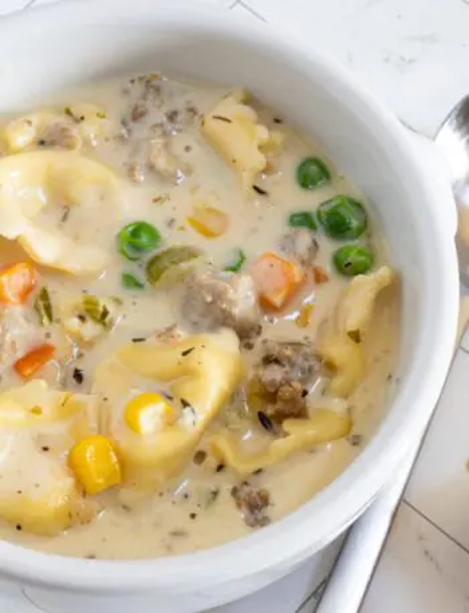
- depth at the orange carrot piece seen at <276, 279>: 330mm
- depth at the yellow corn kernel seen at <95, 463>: 304mm
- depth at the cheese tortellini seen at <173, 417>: 311mm
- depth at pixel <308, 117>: 349mm
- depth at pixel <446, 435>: 365mm
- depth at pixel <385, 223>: 337mm
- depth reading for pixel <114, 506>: 307mm
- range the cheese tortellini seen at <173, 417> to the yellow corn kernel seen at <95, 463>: 16mm
